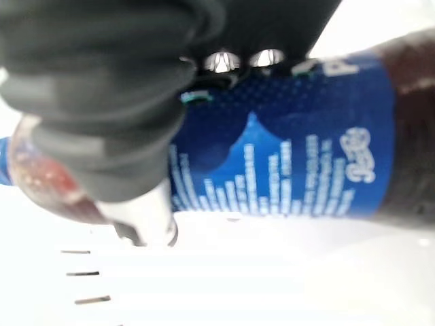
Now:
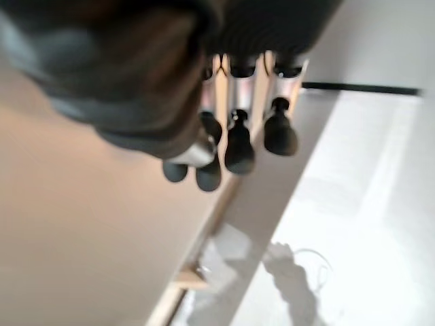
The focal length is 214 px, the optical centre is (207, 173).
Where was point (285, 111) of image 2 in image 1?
moved
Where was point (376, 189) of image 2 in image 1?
out of view
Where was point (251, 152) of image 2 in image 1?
moved
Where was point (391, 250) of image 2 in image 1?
out of view
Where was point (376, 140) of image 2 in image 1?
out of view
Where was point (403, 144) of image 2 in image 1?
out of view
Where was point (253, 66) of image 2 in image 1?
on the gripper
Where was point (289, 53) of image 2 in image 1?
on the gripper
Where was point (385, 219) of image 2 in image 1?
out of view
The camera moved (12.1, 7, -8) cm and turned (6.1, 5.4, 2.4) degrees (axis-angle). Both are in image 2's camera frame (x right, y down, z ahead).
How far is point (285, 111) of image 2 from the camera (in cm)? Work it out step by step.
Match in image 1: it moved, so can't triangulate
Depth by eye ≈ 14.7 cm
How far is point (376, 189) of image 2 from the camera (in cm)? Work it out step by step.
Match in image 1: out of view, so can't triangulate
Depth by eye ≈ 72.5 cm
